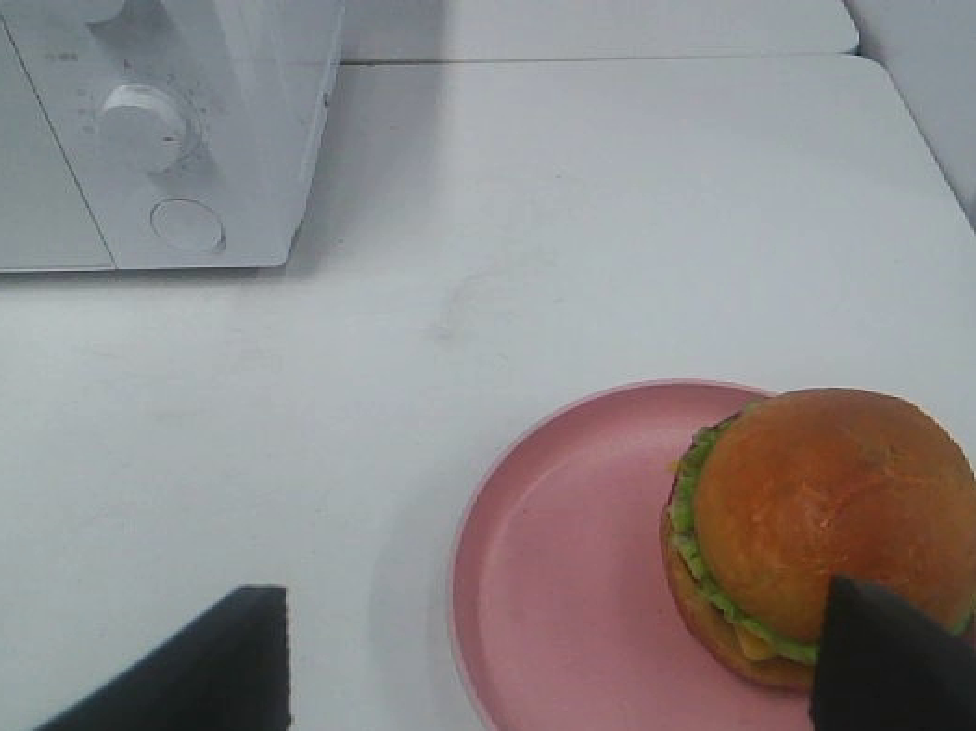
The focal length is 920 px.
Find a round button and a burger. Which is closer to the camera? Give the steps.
Round button: pixel (184, 223), depth ≈ 48.4 cm
Burger: pixel (815, 487), depth ≈ 31.3 cm
Depths: 31.3 < 48.4
Closer: burger
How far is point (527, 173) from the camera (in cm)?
59.2
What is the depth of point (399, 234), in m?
0.553
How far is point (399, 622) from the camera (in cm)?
39.0
